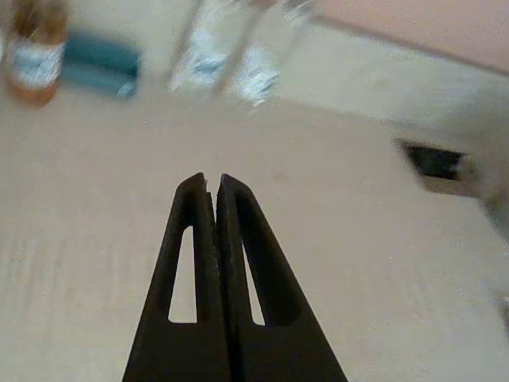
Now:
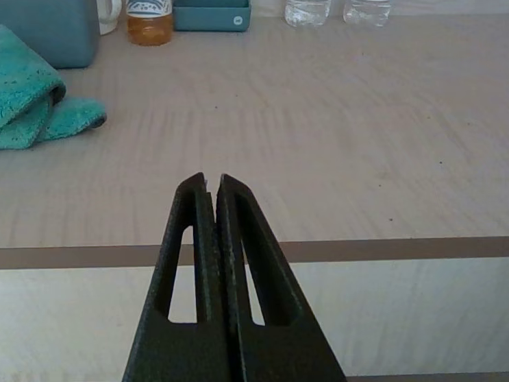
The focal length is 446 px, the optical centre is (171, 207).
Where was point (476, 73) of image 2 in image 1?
[308, 205]
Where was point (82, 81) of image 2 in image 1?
out of view
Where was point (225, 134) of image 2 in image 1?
[93, 284]
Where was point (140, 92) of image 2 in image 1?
[15, 200]
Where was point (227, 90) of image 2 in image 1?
[102, 207]
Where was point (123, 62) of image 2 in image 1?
out of view
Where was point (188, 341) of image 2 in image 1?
on the gripper
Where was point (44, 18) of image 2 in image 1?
out of view
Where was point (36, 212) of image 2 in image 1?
out of view
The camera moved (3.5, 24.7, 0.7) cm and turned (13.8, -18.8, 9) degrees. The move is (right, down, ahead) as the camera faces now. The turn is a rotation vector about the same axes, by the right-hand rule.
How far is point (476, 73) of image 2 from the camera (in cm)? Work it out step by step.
Match in image 1: (308, 205)
Lens distortion: small
Without the rotation = (308, 205) rotated by (-13.8, 18.8, -9) degrees = (507, 285)
Parallax in y = 285 − 73 = 212 px
Pixels from centre = 285 − 207 = 78 px
Depth = (focal length × move down − pixels from centre × move ahead) ÷ parallax = (446 × 24.7 − 78 × 0.7) ÷ 212 = (11016.2 − 54.6) ÷ 212 = 10961.6 ÷ 212 = 51.7 cm
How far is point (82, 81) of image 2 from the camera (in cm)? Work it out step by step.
Match in image 1: out of view, so can't triangulate
Depth ≈ 51.2 cm
